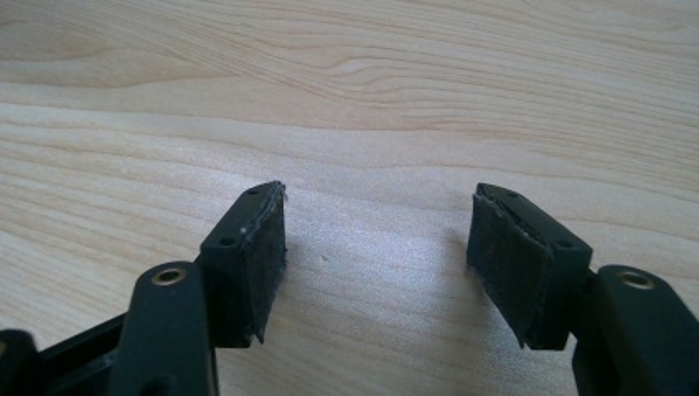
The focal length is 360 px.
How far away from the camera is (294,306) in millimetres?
99

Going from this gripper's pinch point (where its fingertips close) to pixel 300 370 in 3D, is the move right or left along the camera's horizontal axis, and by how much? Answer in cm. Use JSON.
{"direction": "left", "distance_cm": 2.1}

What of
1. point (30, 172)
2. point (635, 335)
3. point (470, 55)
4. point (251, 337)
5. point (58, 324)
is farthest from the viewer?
point (470, 55)

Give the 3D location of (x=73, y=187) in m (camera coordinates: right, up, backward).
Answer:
(-0.091, 0.004, -0.117)

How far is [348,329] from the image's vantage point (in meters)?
0.096

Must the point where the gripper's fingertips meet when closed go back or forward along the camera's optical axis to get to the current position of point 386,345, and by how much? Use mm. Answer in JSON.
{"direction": "back", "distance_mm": 18}

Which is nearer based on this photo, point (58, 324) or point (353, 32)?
point (58, 324)

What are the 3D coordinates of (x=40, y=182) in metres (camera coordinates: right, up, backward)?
(-0.102, 0.006, -0.118)

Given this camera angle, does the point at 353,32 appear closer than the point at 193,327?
No

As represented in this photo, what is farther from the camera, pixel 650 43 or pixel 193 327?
pixel 650 43

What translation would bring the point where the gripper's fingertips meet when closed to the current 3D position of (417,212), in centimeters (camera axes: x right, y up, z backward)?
(1.3, 0.4, -0.1)

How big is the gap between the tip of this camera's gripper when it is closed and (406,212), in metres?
0.010

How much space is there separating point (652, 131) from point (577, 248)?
101 mm

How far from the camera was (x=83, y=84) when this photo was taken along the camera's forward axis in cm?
14.0

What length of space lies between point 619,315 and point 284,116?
112 millimetres

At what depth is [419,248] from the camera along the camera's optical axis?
107 millimetres

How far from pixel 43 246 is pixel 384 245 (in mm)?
103

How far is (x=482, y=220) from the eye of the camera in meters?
0.089

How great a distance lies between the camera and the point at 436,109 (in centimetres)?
13.4

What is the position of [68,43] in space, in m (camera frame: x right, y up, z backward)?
(-0.119, 0.066, -0.151)

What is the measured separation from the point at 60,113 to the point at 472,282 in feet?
0.514

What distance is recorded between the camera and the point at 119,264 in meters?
0.105

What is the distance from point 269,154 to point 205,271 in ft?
0.206

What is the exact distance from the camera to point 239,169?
0.396ft

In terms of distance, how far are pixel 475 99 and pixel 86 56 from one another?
15.9 centimetres

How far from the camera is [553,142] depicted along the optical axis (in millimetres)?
127

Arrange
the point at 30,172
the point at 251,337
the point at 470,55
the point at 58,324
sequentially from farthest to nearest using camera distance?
the point at 470,55 → the point at 30,172 → the point at 58,324 → the point at 251,337
